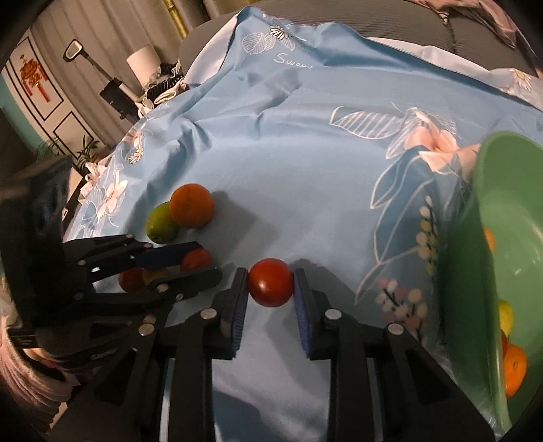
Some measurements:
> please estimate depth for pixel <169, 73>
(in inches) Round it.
20 in
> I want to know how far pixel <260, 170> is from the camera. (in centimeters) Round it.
21 cm
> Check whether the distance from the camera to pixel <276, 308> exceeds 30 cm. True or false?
false
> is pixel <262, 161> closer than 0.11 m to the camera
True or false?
false
